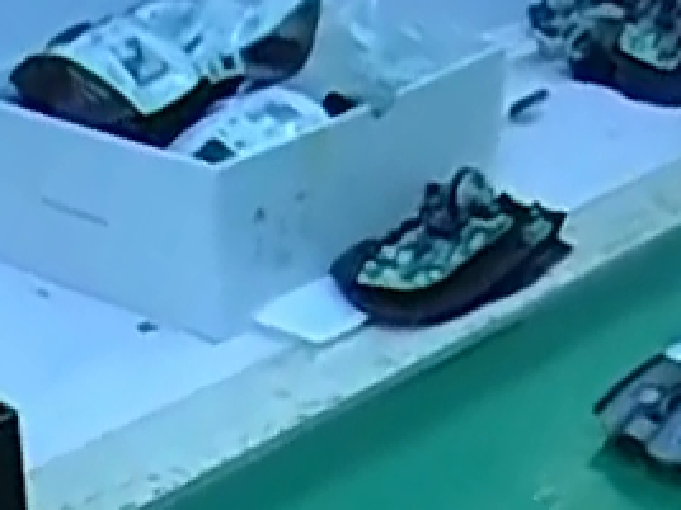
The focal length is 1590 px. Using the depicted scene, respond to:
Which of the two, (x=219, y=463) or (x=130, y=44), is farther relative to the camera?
(x=130, y=44)

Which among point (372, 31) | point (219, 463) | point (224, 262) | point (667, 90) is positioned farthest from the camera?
point (667, 90)

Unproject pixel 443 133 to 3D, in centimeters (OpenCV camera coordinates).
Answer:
(5.5, -6.5, 86.5)

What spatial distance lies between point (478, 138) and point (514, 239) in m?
0.098

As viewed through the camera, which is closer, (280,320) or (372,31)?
(280,320)

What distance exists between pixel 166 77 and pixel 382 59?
151mm

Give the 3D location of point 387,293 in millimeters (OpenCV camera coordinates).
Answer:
(22, 18, 764)

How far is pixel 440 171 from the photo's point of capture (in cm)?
87.7

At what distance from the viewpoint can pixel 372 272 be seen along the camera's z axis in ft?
2.536

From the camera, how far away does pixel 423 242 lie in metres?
0.792

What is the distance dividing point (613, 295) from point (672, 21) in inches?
13.92

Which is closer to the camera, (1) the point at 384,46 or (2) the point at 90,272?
(2) the point at 90,272

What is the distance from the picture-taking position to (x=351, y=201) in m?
0.858

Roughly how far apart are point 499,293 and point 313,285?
0.302 feet

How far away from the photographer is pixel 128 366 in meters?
0.737

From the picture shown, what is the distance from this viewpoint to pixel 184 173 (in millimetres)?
723

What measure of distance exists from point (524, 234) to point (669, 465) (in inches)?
8.65

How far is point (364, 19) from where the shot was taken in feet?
2.960

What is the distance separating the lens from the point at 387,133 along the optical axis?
837 millimetres

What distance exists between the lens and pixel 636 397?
0.661 metres

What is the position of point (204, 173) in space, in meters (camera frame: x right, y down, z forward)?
(-0.061, -0.037, 0.716)

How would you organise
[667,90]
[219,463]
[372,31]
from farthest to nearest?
[667,90]
[372,31]
[219,463]

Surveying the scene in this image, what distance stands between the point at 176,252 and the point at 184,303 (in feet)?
0.081
